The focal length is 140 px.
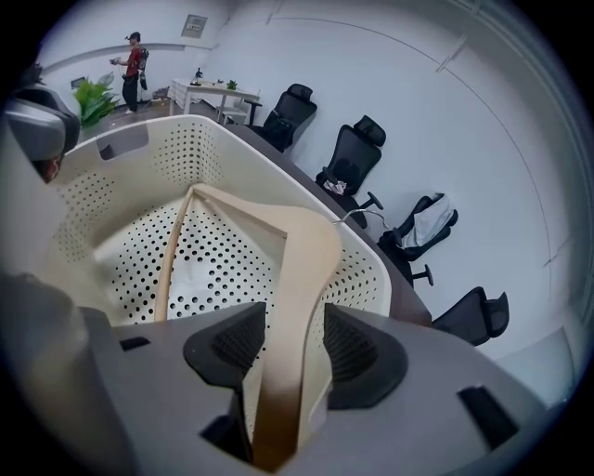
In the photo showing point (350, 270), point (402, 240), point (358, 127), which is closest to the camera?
point (350, 270)

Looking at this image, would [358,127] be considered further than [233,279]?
Yes

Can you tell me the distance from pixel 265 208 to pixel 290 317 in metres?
0.11

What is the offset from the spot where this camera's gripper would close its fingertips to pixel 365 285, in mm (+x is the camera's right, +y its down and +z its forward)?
(85, 5, 41)

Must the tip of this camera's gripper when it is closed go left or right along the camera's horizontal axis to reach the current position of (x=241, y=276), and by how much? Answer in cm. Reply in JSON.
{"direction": "left", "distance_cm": 7.9}

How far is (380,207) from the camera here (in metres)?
1.18

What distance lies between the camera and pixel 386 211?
1388mm

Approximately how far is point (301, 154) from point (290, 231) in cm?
195.9

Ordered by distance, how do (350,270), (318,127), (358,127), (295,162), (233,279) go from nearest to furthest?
(350,270)
(233,279)
(358,127)
(318,127)
(295,162)

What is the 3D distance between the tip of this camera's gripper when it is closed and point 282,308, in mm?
34

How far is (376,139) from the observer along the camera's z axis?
3.566 feet

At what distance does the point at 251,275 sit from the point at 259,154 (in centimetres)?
17.2

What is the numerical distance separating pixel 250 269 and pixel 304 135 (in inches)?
76.21

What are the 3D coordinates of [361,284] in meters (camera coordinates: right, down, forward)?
(0.075, 0.058, 0.152)

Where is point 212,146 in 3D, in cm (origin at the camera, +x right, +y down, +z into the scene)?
(-13.4, -14.0, 17.7)

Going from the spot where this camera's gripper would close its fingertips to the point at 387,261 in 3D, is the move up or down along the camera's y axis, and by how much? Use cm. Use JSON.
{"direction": "down", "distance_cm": 3.7}

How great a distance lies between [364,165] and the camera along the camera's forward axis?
125.8cm

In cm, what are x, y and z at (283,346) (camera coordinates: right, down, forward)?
(-0.7, 5.8, 6.2)

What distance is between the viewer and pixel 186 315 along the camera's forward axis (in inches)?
5.42

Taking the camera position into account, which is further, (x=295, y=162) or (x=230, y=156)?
(x=295, y=162)

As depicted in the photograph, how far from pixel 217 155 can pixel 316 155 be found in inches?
68.28

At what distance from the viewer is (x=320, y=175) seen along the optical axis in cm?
127.2

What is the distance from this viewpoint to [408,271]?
1.25m

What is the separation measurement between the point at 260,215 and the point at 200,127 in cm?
19.2

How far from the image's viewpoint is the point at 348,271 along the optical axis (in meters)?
0.17

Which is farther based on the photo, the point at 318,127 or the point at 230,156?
the point at 318,127

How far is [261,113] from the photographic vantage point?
171.2 centimetres
